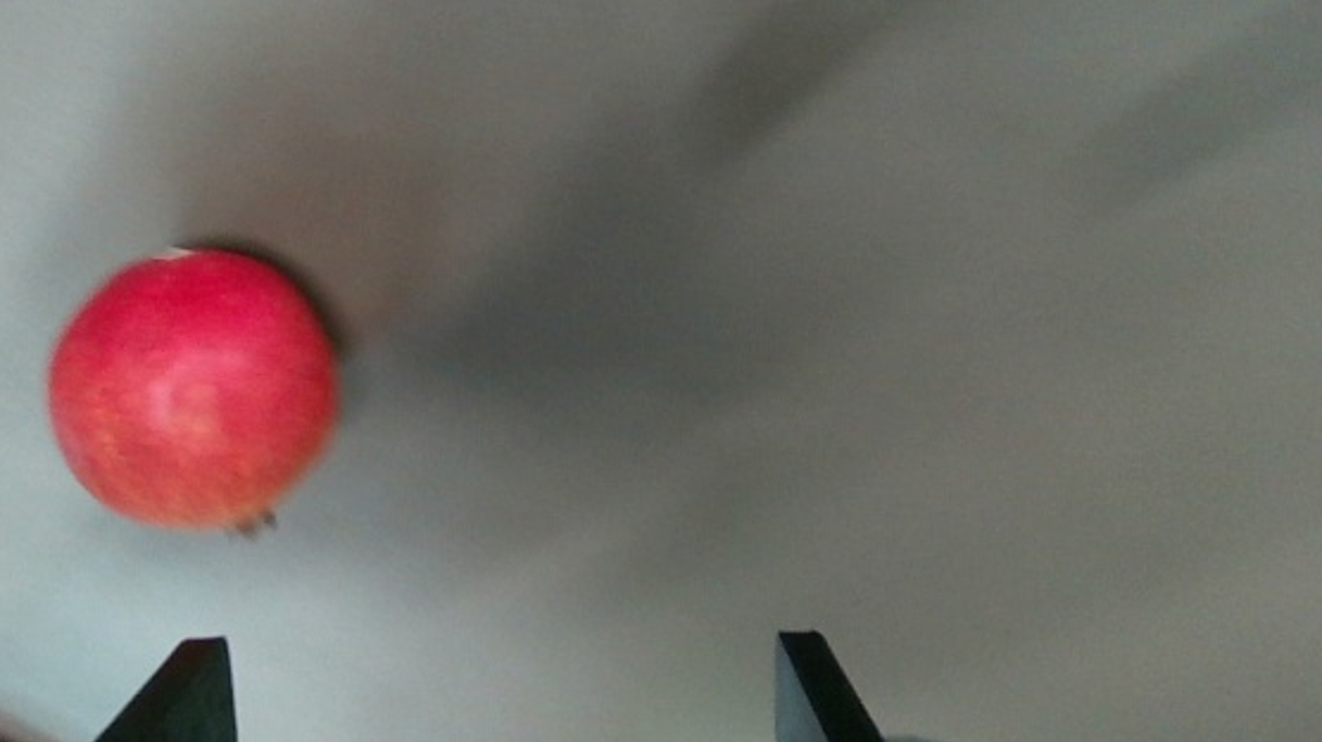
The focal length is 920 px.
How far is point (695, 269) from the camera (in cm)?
23.5
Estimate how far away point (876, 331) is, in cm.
23.4
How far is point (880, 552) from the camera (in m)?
0.28
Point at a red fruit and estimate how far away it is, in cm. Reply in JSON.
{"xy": [193, 391], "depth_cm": 23.9}
